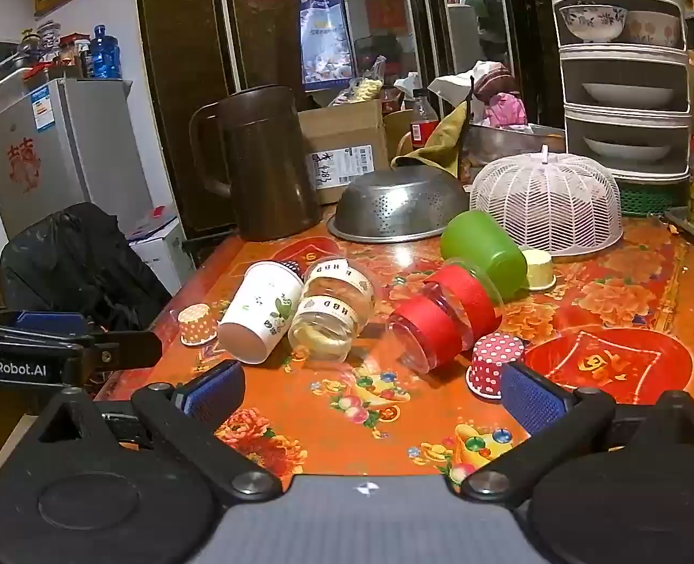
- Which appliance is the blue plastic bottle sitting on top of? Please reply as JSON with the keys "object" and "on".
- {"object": "blue plastic bottle", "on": "refrigerator"}
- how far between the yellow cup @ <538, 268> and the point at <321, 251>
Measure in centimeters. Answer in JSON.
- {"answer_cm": 31.1}
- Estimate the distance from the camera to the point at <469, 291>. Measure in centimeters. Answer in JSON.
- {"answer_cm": 28.5}
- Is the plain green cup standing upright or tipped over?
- Tipped over
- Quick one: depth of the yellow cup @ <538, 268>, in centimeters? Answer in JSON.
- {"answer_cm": 36.9}
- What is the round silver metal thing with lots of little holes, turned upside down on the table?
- A colander
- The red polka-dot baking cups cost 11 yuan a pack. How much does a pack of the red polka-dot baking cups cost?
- 11 yuan
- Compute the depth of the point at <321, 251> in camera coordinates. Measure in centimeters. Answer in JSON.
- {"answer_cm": 58.0}
